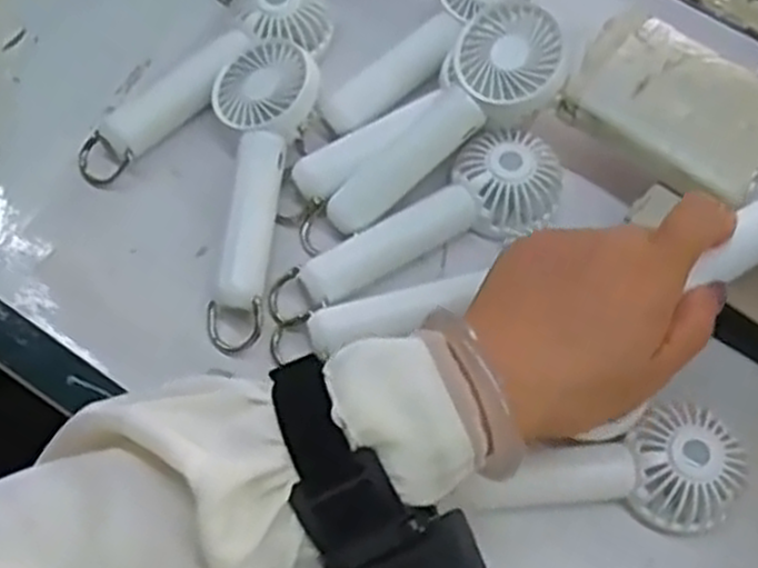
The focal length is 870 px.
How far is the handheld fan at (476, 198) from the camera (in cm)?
44.2
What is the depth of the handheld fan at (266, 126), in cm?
44.3
